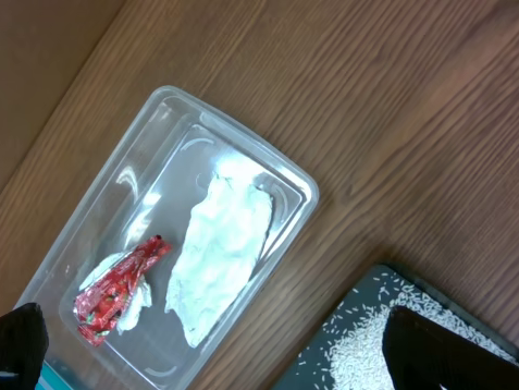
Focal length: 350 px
**How far forward of the tool tip is the white napkin @ (217, 256), along the tool axis, in inches? Return JSON.**
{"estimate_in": 10.4}

**If I wanted my jaws lined up with the red wrapper @ (120, 288), how far would I slide sideways, in inches? Return JSON. Use signs: + is right.**
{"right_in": -4.2}

**find the forward offset of the red wrapper @ (120, 288) from the fingertips along the approach axis
In inches, please. Return JSON.**
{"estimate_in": 9.8}

